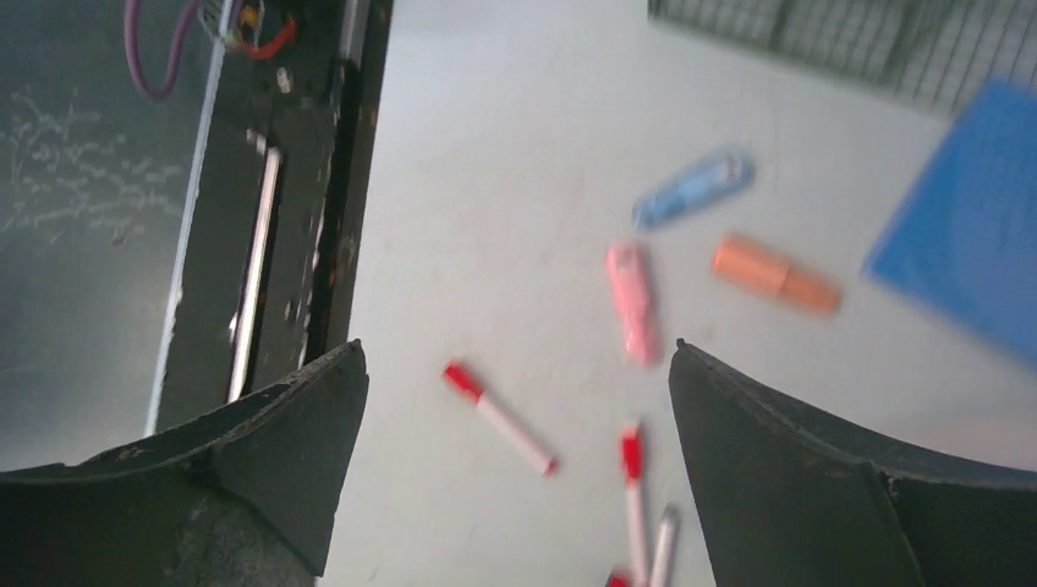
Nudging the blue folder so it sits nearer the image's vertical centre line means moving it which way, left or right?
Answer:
Left
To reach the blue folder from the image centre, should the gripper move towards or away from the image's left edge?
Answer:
Away from
